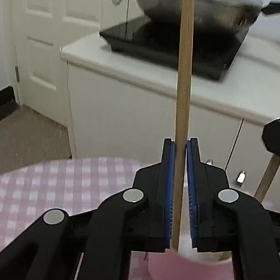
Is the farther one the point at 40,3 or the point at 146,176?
the point at 40,3

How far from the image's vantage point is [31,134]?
4.685 feet

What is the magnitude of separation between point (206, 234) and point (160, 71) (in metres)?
0.421

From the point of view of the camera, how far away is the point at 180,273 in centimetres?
18.1

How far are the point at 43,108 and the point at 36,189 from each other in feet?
4.347

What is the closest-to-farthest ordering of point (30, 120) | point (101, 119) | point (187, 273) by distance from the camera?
point (187, 273)
point (101, 119)
point (30, 120)

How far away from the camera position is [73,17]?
40.84 inches

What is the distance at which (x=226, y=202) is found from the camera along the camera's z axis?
7.6 cm

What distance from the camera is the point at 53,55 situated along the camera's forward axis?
1.231 metres

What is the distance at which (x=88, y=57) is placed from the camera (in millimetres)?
490

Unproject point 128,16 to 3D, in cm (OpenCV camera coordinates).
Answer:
(-5.3, -46.4, 89.6)

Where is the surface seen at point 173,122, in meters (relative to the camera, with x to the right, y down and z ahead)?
(0.061, -0.032, 0.460)

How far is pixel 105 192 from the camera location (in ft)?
1.080

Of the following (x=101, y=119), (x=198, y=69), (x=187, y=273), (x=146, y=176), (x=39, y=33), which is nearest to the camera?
(x=146, y=176)

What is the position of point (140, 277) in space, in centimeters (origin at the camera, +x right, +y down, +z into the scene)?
(-0.6, 14.7, 24.4)

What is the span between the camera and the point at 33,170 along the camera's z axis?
34.4 cm

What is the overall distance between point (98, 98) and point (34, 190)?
0.851 feet

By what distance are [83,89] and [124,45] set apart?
0.427 feet

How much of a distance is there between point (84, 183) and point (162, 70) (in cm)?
25.6

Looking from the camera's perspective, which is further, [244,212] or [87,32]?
[87,32]

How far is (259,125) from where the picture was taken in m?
0.387

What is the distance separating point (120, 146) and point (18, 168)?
89.3 centimetres

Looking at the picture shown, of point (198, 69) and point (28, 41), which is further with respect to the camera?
point (28, 41)
